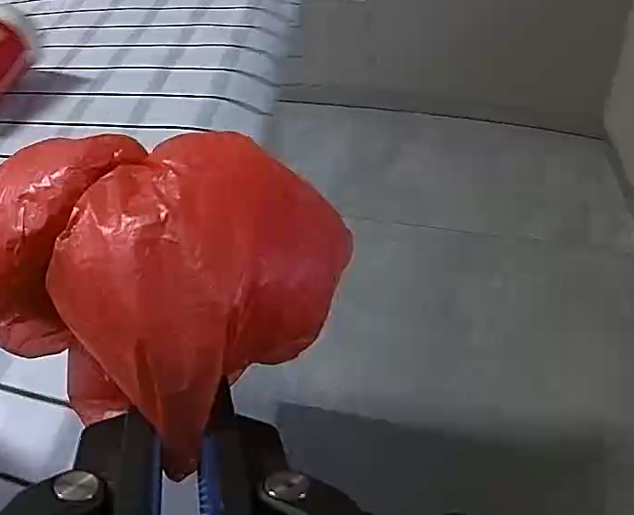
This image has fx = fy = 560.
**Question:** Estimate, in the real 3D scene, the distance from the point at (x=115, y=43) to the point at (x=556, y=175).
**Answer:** Around 155.6 cm.

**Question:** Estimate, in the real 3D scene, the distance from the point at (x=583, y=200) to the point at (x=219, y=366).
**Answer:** Around 172.6 cm.

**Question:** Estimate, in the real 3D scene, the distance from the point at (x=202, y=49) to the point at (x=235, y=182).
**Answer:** Around 33.7 cm.

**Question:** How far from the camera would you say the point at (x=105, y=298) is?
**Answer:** About 9.1 cm from the camera.

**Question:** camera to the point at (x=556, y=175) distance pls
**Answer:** Roughly 165.5 cm from the viewpoint.

